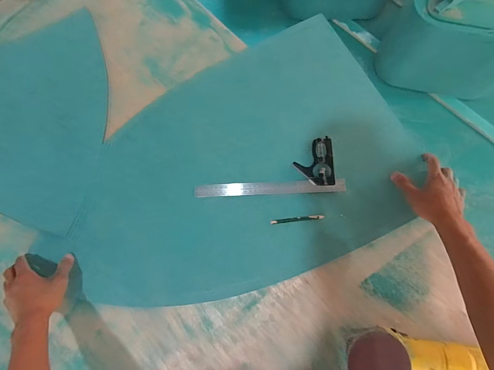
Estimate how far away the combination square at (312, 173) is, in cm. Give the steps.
Edge pixels: (194, 189), (344, 181)
Physical size parallel to the image plane ≈ 31.0 cm
Apparent size = √((344 − 194)² + (189 − 181)²) = 150 px
Focal length ≈ 290 px
Distance = focal length × physical size / apparent size = 290 × 31.0 / 150 = 59.9 cm
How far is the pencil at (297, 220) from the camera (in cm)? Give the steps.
Edge pixels: (270, 222), (324, 216)
Physical size parallel to the image plane ≈ 10.8 cm
Apparent size = √((324 − 270)² + (222 − 216)²) = 54 px
Distance = focal length × physical size / apparent size = 290 × 10.8 / 54 = 58.0 cm
